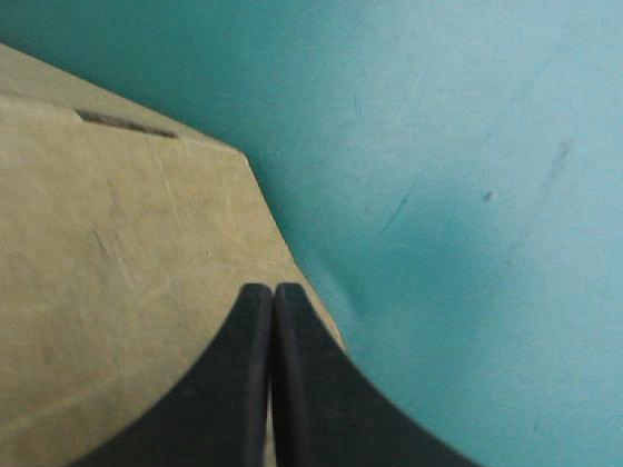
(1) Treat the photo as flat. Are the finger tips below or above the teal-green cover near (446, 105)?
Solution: below
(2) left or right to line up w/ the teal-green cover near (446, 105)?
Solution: right
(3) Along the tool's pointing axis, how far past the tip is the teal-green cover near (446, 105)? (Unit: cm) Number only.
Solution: 15.9
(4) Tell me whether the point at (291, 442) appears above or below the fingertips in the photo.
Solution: below
